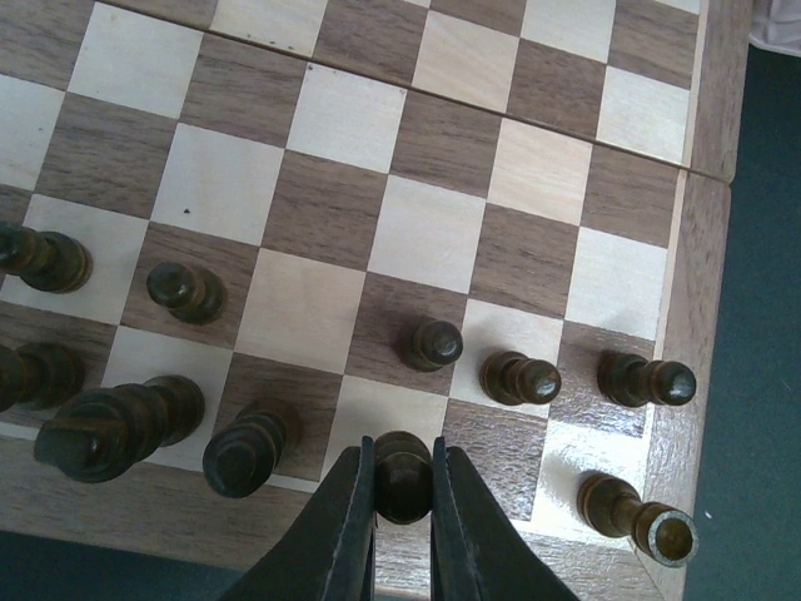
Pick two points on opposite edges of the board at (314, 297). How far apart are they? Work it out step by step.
Actual size: about 16.8 cm
Edge pixels: (91, 278), (667, 328)
Apparent size = sqrt((667 - 91)^2 + (328 - 278)^2) = 578 px
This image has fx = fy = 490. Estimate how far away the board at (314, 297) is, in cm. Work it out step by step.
Depth = focal length * actual size / apparent size = 490 * 16.8 / 578 = 14.2 cm
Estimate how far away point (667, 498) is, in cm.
14.6
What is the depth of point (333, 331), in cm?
13.7
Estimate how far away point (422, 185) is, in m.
0.15
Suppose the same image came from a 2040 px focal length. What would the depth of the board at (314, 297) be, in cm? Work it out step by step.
Depth = focal length * actual size / apparent size = 2040 * 16.8 / 578 = 59.3 cm
